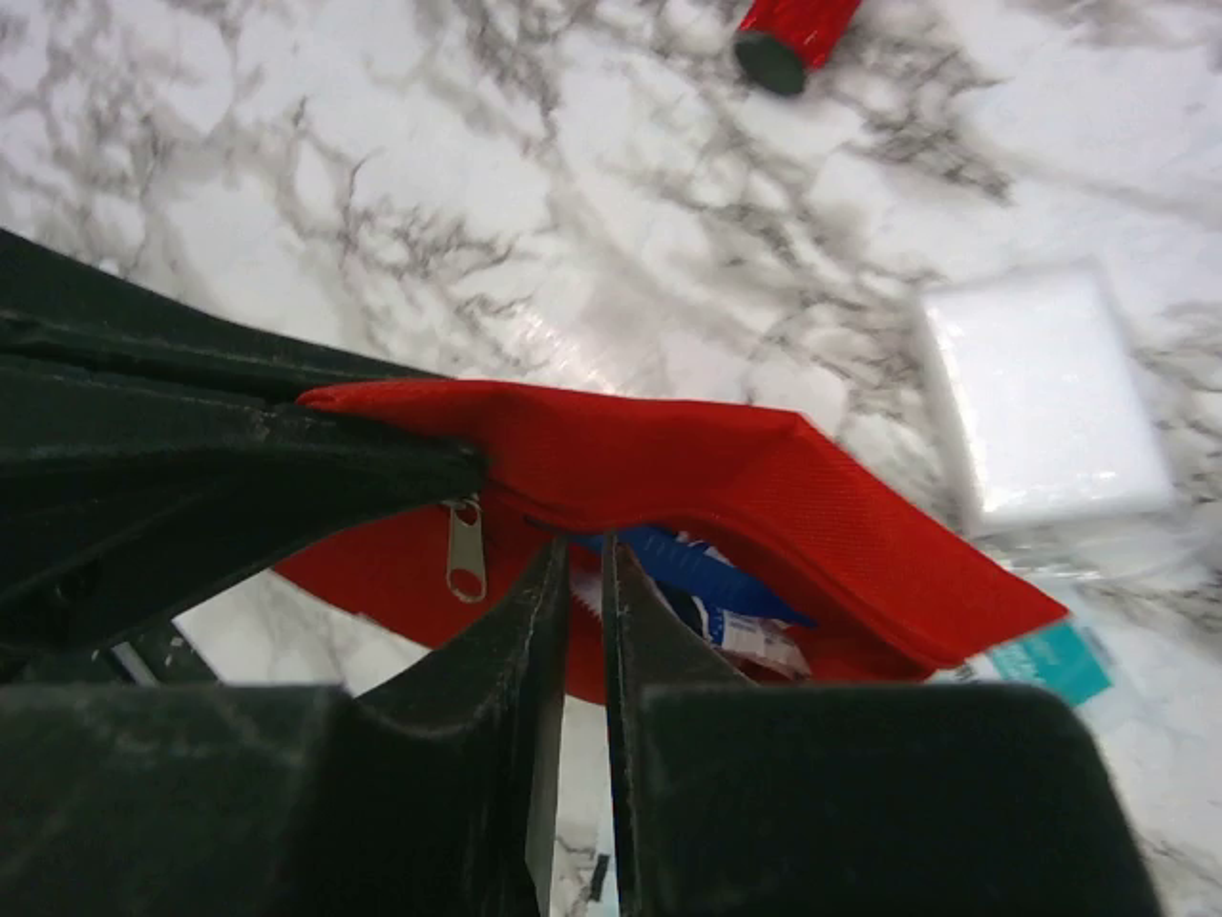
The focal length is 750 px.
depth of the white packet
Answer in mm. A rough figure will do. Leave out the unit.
268
